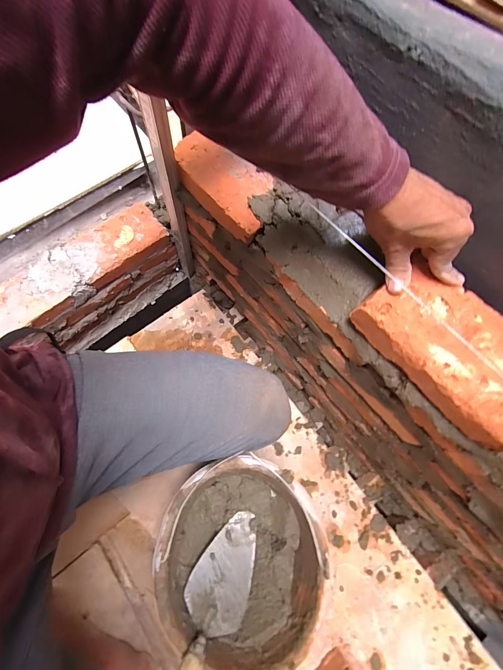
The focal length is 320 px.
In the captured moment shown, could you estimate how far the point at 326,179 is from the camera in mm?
249

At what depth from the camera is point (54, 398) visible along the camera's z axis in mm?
363

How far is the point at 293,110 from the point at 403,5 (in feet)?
0.55

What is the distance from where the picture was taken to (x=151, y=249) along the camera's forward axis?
641mm

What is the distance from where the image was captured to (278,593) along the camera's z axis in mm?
552

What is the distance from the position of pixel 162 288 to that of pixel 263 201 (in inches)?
17.81

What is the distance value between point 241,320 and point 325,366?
0.29 meters

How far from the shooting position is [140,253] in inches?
24.49

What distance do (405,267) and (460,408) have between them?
0.15 m

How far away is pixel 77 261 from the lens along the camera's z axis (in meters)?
0.58

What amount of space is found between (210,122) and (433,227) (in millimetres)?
212

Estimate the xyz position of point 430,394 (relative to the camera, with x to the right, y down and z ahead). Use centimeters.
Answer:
(17.8, 5.4, 35.7)

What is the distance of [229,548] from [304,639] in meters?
0.14

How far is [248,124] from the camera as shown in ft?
0.65

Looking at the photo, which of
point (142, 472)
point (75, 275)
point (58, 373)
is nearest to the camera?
point (58, 373)

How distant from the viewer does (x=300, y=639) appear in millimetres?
494

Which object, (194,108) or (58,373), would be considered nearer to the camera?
(194,108)

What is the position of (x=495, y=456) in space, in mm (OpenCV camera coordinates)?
(244, 116, 373)

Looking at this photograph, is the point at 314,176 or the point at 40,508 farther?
the point at 40,508

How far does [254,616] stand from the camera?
1.766 ft

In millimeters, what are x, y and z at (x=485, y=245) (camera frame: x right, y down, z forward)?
(224, -93, 325)

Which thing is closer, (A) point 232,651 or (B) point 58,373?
(B) point 58,373

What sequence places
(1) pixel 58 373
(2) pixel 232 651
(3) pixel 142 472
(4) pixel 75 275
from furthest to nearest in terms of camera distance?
1. (4) pixel 75 275
2. (2) pixel 232 651
3. (3) pixel 142 472
4. (1) pixel 58 373
